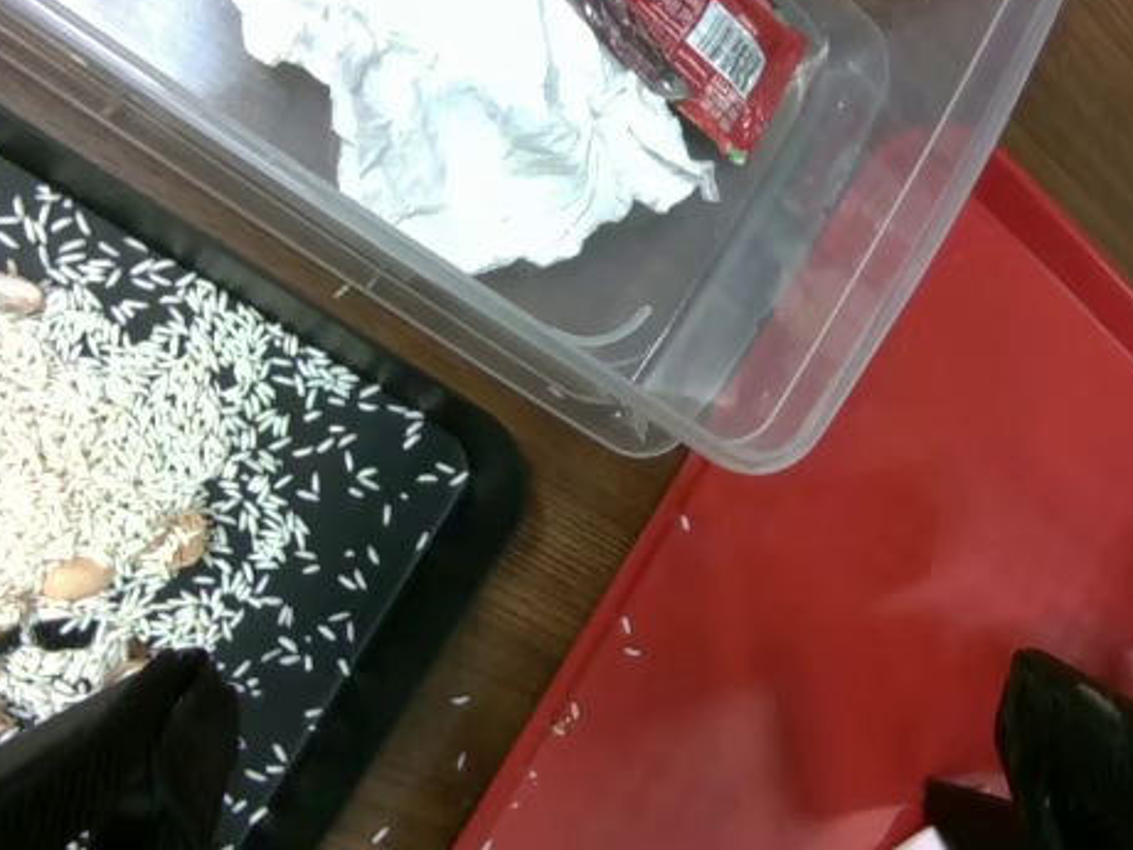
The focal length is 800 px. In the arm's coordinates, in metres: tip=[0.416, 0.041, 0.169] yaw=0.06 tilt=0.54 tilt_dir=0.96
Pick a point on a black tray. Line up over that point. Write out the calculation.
Black tray: at (437, 540)
Going straight down, the gripper lands at: (424, 488)
Error right in the picture ~ 0.004 m
Error up in the picture ~ -0.017 m
Picture right, in the arm's axes = (cos(yaw), sin(yaw)) = (cos(0.06), sin(0.06)) = (0.998, 0.060)
Picture up, in the arm's axes = (-sin(yaw), cos(yaw)) = (-0.060, 0.998)
Move = error right * picture right + error up * picture up = 0.004 * (0.998, 0.060) + (-0.017) * (-0.060, 0.998) = (0.005, -0.017) m
New position = tip + move = (0.416, 0.041) + (0.005, -0.017) = (0.421, 0.024) m
Distance to move = sqrt(0.005**2 + (-0.017)**2) = 0.018 m
Lined up already (within 0.02 m)? 0.018 < 0.02, so yes
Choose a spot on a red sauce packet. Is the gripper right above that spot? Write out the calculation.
Red sauce packet: at (700, 3)
Going straight down, the gripper lands at: (424, 488)
Error right in the picture ~ 0.087 m
Error up in the picture ~ 0.160 m
Picture right, in the arm's axes = (cos(yaw), sin(yaw)) = (cos(0.06), sin(0.06)) = (0.998, 0.060)
Picture up, in the arm's axes = (-sin(yaw), cos(yaw)) = (-0.060, 0.998)
Move = error right * picture right + error up * picture up = 0.087 * (0.998, 0.060) + 0.160 * (-0.060, 0.998) = (0.077, 0.165) m
New position = tip + move = (0.416, 0.041) + (0.077, 0.165) = (0.493, 0.206) m
Distance to move = sqrt(0.077**2 + 0.165**2) = 0.182 m
Lined up (within 0.02 m)? 0.182 >= 0.02, so no
